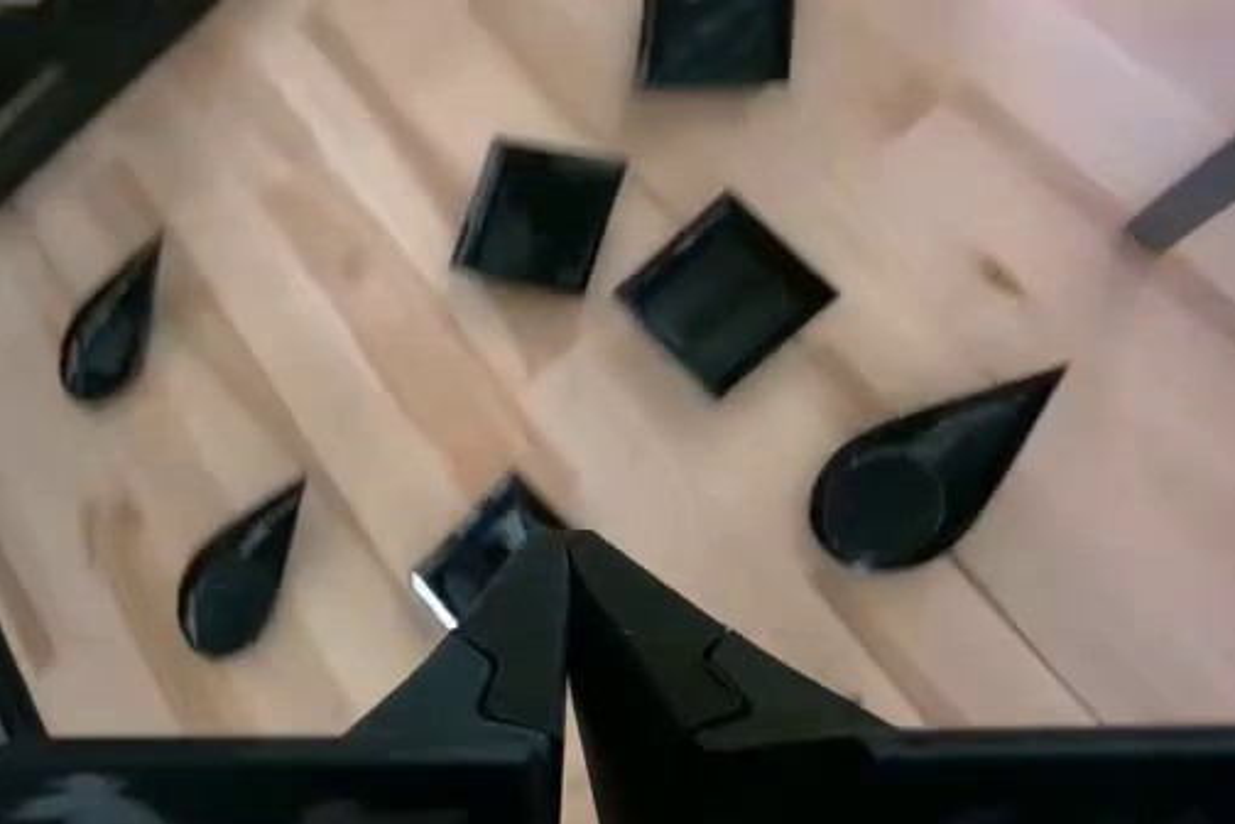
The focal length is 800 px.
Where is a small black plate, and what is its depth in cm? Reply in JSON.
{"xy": [716, 40], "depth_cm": 33.6}
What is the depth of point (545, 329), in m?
0.34
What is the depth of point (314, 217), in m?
0.39
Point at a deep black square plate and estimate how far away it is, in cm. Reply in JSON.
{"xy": [721, 295], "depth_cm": 31.6}
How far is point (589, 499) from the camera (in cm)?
32.5
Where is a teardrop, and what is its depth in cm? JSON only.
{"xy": [912, 476], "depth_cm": 28.1}
